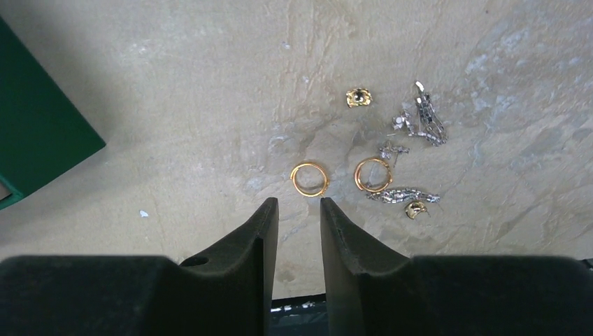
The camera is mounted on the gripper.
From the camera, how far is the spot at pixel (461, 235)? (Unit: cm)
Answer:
Approx. 20 cm.
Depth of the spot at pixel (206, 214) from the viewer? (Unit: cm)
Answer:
Approx. 20 cm.
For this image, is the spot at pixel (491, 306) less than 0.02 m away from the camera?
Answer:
No.
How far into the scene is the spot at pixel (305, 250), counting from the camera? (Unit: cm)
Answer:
Approx. 21 cm.
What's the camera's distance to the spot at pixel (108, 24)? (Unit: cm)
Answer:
Approx. 15 cm.
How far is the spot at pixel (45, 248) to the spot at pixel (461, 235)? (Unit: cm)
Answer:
Approx. 30 cm.
